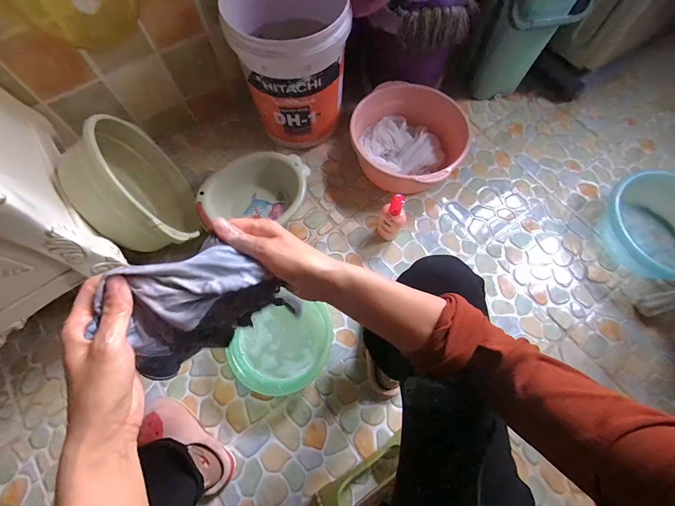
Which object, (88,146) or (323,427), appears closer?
(88,146)

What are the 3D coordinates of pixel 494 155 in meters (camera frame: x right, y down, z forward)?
(0.487, -0.301, 0.989)

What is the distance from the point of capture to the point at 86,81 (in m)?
0.797

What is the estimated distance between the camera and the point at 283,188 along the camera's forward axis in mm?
955

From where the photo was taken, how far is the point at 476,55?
1.022 metres

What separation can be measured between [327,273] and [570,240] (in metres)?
0.916

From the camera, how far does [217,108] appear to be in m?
1.021

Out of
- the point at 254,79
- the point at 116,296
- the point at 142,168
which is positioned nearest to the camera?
the point at 116,296

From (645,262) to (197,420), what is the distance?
115.5 cm

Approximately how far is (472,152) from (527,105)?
283 mm

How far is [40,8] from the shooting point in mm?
645

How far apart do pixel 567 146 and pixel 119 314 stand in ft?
3.942

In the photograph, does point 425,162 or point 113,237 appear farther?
point 425,162

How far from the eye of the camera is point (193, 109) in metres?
1.020

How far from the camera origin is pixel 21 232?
1.608 feet

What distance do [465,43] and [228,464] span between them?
136.1 cm

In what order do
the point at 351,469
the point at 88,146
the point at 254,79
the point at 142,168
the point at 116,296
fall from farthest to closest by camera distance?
1. the point at 254,79
2. the point at 142,168
3. the point at 351,469
4. the point at 88,146
5. the point at 116,296

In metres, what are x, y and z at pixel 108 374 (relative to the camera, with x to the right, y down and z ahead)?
(-0.173, 0.092, 0.241)

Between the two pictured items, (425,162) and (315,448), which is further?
(425,162)

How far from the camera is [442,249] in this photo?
0.907 m

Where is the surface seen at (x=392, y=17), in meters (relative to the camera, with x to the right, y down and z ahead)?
(0.140, -0.595, 0.806)

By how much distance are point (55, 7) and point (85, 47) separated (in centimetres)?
9.1

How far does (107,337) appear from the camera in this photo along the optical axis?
0.805ft
